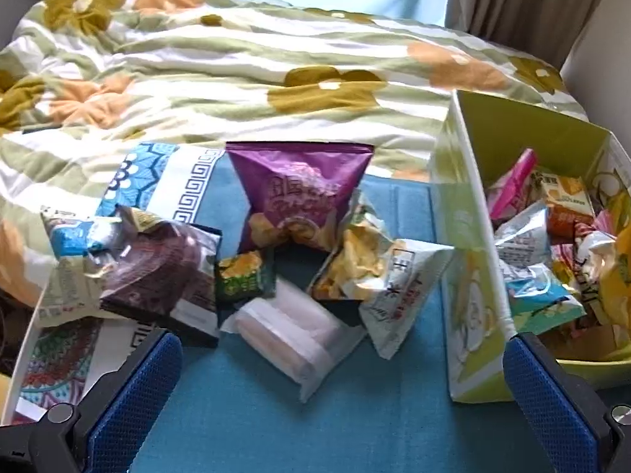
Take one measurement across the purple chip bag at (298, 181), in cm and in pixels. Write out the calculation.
True span ≈ 10.0 cm
Edges: (297, 243), (299, 142)
Apparent span = √((299 − 297)² + (243 − 142)²) = 101 px
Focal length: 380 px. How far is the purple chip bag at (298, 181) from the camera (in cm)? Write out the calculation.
Distance = focal length × true span / apparent span = 380 × 10.0 / 101 = 37.6 cm
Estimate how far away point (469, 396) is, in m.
0.30
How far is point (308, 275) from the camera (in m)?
0.38
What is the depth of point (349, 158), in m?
0.38
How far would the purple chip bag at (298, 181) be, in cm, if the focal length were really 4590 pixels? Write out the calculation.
Distance = focal length × true span / apparent span = 4590 × 10.0 / 101 = 454.5 cm
